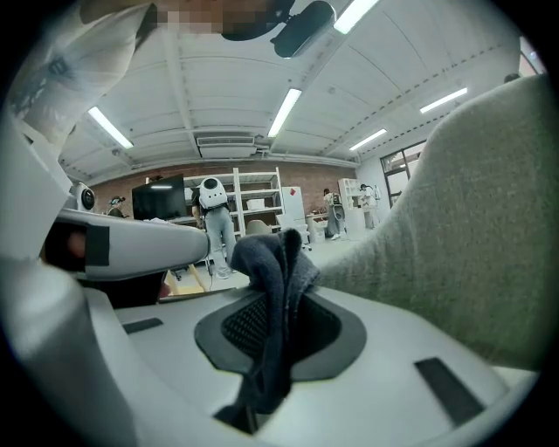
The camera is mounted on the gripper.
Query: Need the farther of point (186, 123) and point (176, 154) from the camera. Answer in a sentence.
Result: Comparing how far point (186, 123) and point (176, 154) are from the camera, the farther is point (176, 154).
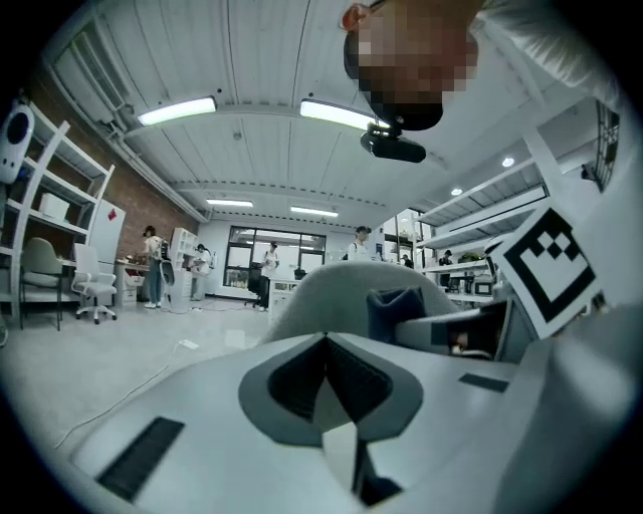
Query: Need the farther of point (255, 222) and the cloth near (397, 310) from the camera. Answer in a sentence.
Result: Comparing how far point (255, 222) and the cloth near (397, 310) are from the camera, the farther is point (255, 222).
